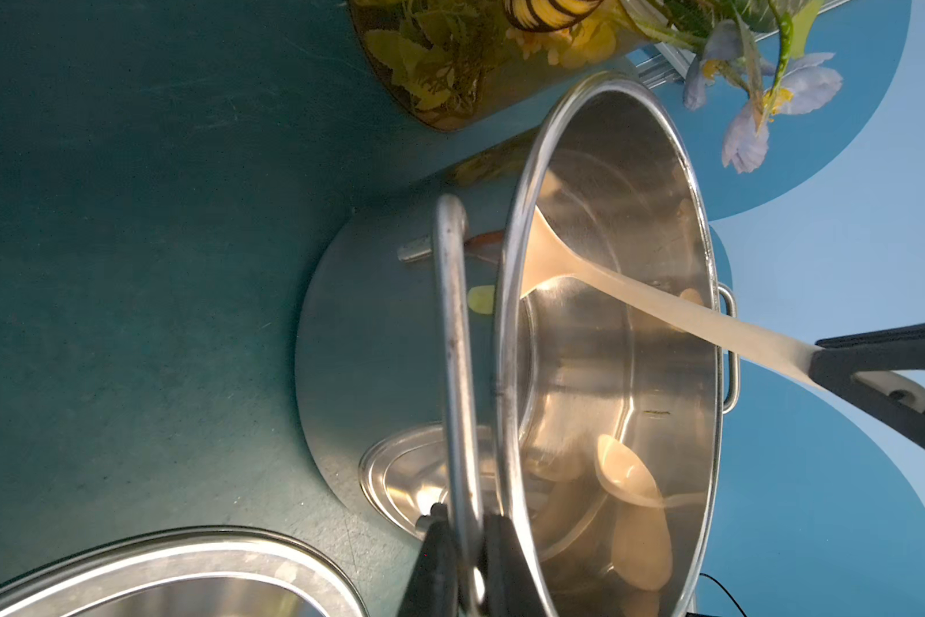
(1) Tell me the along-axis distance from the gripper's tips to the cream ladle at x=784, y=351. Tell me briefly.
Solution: The cream ladle at x=784, y=351: 3.7 inches.
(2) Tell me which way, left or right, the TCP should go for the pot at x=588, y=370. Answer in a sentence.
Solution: That's right.
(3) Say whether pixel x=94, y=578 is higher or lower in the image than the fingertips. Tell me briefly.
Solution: In the image, pixel x=94, y=578 appears lower than the fingertips.
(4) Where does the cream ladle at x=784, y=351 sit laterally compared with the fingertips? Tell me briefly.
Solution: Best guess: 5.9 inches to the right.
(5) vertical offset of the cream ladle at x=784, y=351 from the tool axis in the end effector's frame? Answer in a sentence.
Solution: Shift 0.9 inches down.
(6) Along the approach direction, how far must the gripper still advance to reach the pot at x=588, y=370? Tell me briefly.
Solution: 8.2 inches more.
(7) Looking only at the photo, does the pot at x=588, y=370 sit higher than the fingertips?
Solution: Yes.
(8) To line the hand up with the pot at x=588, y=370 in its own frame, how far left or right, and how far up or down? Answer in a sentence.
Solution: The gripper should go 3.8 inches to the right and 4.9 inches down.
